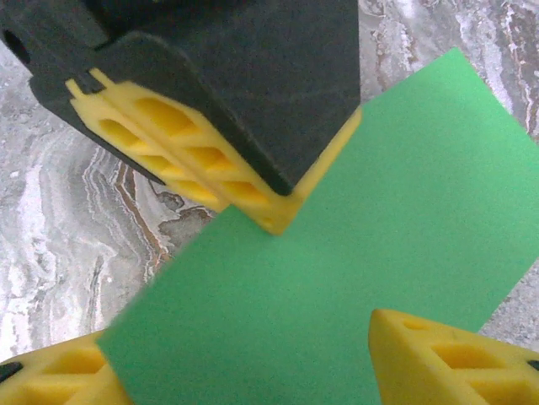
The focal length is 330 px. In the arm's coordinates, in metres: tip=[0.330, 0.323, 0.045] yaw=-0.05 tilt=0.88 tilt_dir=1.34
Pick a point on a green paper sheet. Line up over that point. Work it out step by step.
Green paper sheet: pixel (258, 342)
Where the gripper would land: (268, 329)
Error right in the picture ≈ -0.003 m
Error up in the picture ≈ -0.003 m
Picture right, in the arm's axes = (cos(yaw), sin(yaw)) = (cos(-0.05), sin(-0.05)) = (0.999, -0.050)
Picture up, in the arm's axes = (-sin(yaw), cos(yaw)) = (0.050, 0.999)
Move = error right · picture right + error up · picture up = -0.003 · (0.999, -0.050) + (-0.003) · (0.050, 0.999) = (-0.003, -0.003) m
Goal = tip + move = (0.330, 0.323) + (-0.003, -0.003) = (0.327, 0.320) m
Length of the move = √((-0.003)² + (-0.003)²) = 0.004 m
Already lined up (within 0.02 m)? 0.004 < 0.02, so yes
